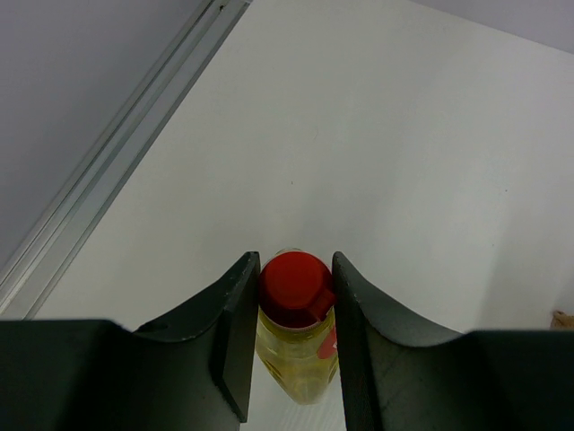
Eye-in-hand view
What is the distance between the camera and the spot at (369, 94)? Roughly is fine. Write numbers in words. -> thirty-nine centimetres
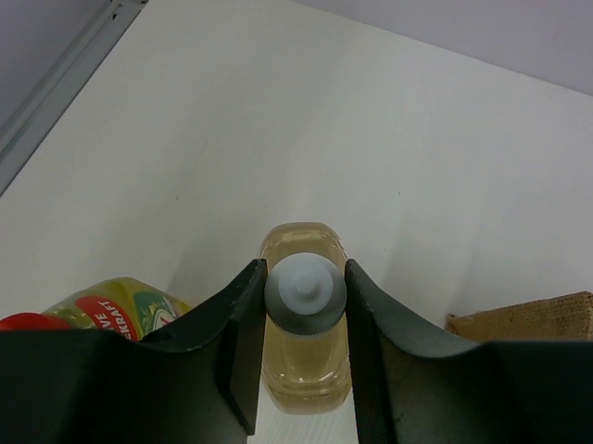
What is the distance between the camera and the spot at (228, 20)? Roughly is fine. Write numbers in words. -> forty-three centimetres
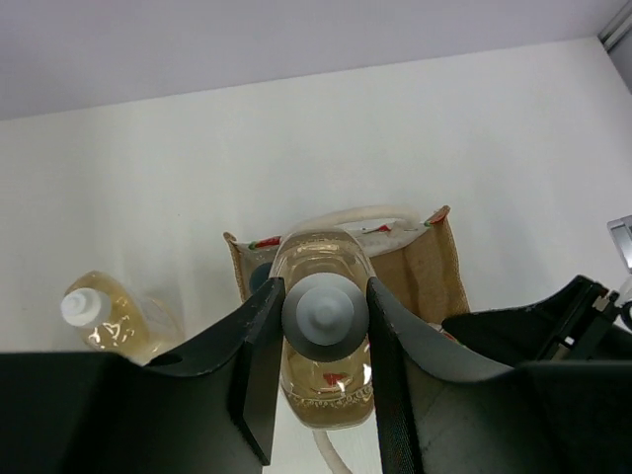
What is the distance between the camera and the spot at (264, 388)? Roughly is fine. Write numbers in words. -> ten centimetres
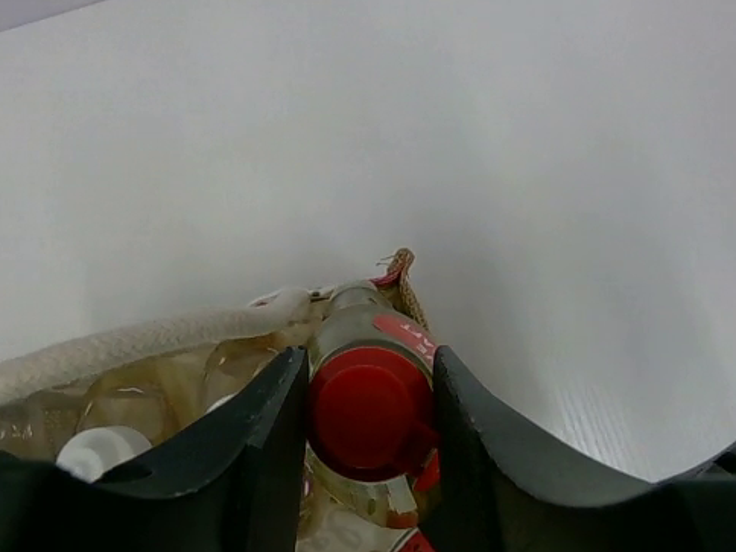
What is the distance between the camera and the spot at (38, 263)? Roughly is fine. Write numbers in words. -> forty-two centimetres
